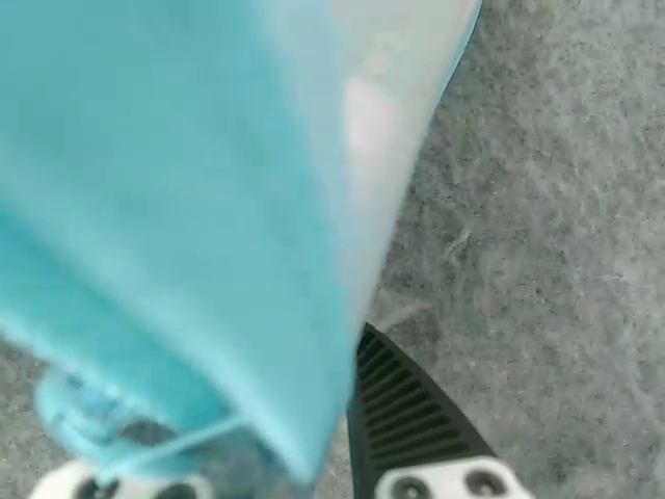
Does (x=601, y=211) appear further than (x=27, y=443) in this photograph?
Yes

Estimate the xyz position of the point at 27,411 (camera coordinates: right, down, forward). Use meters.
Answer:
(-0.127, 0.065, 0.189)

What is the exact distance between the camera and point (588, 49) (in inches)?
8.46

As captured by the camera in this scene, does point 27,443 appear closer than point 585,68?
Yes

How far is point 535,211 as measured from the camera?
8.40 inches

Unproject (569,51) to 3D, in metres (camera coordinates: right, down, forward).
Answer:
(0.103, -0.090, 0.214)

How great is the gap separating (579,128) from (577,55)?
0.108 feet

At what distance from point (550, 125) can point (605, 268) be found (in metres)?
0.071

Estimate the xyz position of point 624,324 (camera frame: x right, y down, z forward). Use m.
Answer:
(0.132, 0.035, 0.220)

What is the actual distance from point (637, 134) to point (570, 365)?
0.112 m

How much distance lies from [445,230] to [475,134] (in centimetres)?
4.5

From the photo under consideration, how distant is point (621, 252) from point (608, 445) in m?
0.091

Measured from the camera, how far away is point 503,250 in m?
0.212

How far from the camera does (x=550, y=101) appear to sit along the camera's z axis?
213 millimetres

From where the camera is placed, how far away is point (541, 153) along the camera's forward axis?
8.39 inches

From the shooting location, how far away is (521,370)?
0.215 m

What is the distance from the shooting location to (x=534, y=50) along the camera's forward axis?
212mm

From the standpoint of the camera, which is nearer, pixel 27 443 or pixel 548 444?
pixel 27 443

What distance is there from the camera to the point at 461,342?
211mm

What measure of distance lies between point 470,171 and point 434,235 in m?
0.033

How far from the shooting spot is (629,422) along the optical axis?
22.2 centimetres
